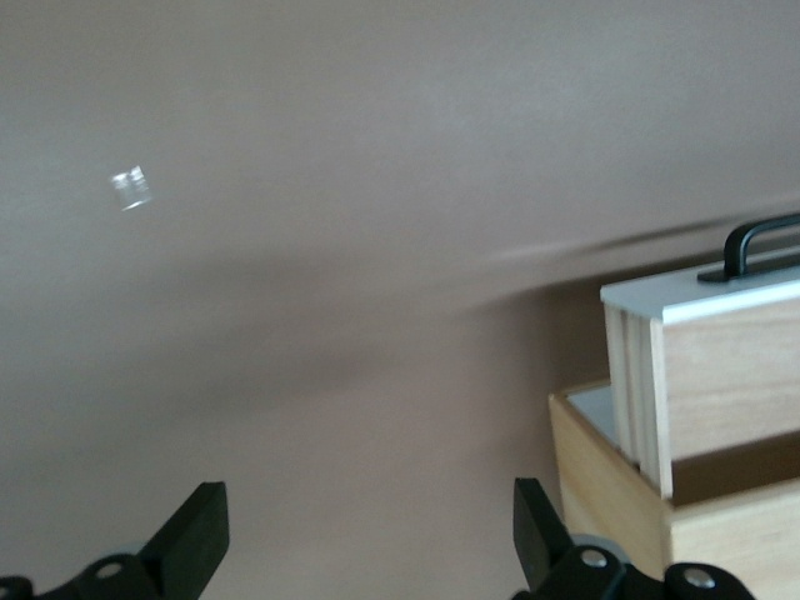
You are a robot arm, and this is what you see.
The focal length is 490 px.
To center on the handle, the arm must translate right.
The remaining forward travel before the fingers are even with the handle is 16.6 cm.
